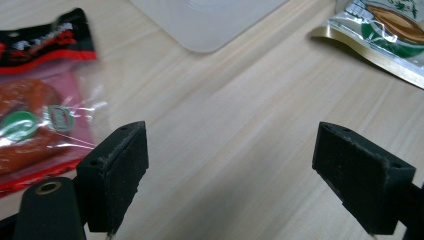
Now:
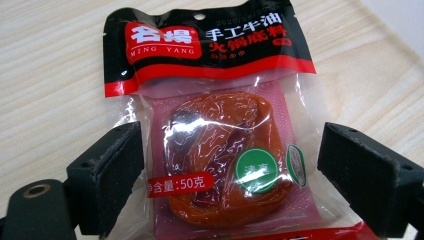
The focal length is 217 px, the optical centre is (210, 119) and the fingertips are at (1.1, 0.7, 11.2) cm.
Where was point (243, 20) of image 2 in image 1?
[47, 31]
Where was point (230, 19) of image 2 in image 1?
[38, 32]
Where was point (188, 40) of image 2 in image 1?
out of view
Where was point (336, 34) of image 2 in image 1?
[125, 32]
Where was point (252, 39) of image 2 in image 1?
[47, 43]
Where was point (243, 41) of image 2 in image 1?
[40, 46]
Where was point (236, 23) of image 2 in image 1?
[41, 34]
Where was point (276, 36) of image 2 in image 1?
[63, 38]
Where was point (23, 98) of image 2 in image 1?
out of view
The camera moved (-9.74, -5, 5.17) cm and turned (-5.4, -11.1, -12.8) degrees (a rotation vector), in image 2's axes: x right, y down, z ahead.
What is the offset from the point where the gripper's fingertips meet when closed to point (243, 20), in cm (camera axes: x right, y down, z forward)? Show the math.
In image 1: (47, 31)
Lens distortion: small
With the camera's turn undone = (47, 31) rotated by (5.4, 11.1, 12.8) degrees = (122, -11)
Shift in x = 122 - 243 = -121 px
Pixels from centre = 122 - 210 = -88 px
Depth = (focal length * move right - pixels from centre * move ahead) / shift = (217 * (-9.74) - (-88) * 5.17) / (-121) = (-2113.58 - (-454.96)) / (-121) = -1658.62 / (-121) = 13.7 cm
Right of the camera = (x - centre x) * depth / focal length = (243 - 210) * 13.7 / 217 = 2.1 cm
Down from the camera = (y - centre y) * depth / focal length = (20 - 119) * 13.7 / 217 = -6.3 cm
Offset = (right, down, depth) - fingertips = (2.1, -6.3, 13.7) - (1.1, 0.7, 11.2) = (1.0, -7.0, 2.5) cm
Is that point where the fingertips would close? no
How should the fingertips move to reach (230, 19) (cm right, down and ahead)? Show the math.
In image 1: (38, 32)
Lens distortion: small
With the camera's turn undone = (38, 32) rotated by (5.4, 11.1, 12.8) degrees = (115, -11)
Shift in x = 115 - 230 = -115 px
Pixels from centre = 115 - 210 = -95 px
Depth = (focal length * move right - pixels from centre * move ahead) / shift = (217 * (-9.74) - (-95) * 5.17) / (-115) = (-2113.58 - (-491.15)) / (-115) = -1622.43 / (-115) = 14.1 cm
Right of the camera = (x - centre x) * depth / focal length = (230 - 210) * 14.1 / 217 = 1.3 cm
Down from the camera = (y - centre y) * depth / focal length = (19 - 119) * 14.1 / 217 = -6.5 cm
Offset = (right, down, depth) - fingertips = (1.3, -6.5, 14.1) - (1.1, 0.7, 11.2) = (0.2, -7.2, 2.9) cm
Is that point where the fingertips would close? no
